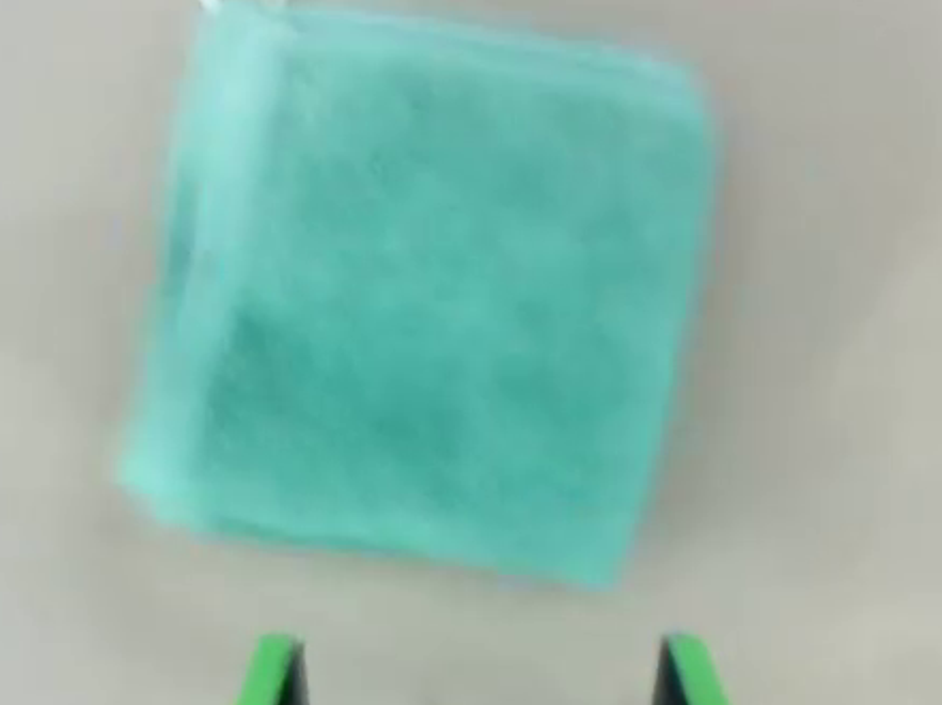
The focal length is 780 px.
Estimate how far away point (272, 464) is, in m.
0.26
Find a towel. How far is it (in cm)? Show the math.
Location: (424, 293)
Edges: (382, 552), (466, 26)
Span in the image = √((466 − 382)² + (552 − 26)²) = 533 px
Physical span ≈ 18.4 cm
Distance = focal length × physical span / span in the image = 780 × 18.4 / 533 = 26.9 cm
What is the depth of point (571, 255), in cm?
25.0
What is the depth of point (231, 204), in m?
0.24
